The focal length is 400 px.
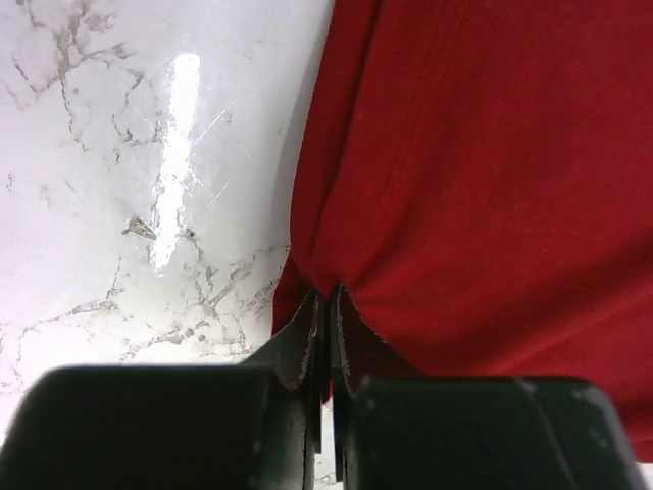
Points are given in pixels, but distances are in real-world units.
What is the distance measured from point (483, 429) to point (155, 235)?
12.8 cm

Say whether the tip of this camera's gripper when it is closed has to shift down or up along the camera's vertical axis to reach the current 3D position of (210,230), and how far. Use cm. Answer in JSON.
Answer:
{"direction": "up", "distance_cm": 2.4}

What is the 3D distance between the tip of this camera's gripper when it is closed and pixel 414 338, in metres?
0.041

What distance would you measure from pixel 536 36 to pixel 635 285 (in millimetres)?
103

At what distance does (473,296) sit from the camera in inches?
6.09

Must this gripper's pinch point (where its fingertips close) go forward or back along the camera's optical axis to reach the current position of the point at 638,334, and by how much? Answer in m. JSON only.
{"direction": "forward", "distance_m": 0.025}

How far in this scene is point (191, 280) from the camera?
145 mm

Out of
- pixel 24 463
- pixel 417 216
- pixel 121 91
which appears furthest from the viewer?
pixel 417 216

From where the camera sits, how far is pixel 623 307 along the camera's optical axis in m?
0.159

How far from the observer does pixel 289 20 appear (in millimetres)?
113

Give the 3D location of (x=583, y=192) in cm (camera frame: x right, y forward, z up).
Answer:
(8.9, 14.1, 1.9)

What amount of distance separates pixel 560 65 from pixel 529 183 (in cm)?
3.7

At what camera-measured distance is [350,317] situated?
10.9 centimetres

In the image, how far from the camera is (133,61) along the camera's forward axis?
112 mm

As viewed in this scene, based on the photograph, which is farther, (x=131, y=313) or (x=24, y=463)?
(x=131, y=313)

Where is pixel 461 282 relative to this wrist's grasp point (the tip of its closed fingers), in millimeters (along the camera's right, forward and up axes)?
(51, 2, 5)

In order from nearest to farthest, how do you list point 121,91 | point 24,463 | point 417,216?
point 24,463 → point 121,91 → point 417,216

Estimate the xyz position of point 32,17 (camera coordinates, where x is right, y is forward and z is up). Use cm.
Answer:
(-7.9, 10.4, 6.0)

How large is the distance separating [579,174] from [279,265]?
0.111 m

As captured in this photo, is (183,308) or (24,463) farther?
(183,308)

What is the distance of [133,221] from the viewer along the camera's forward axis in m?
0.132

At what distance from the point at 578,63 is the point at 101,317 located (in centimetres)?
18.4

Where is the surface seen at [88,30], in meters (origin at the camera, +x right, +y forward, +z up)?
(-0.066, 0.107, 0.059)

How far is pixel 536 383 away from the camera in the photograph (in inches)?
1.30

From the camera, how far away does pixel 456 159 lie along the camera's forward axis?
0.131m
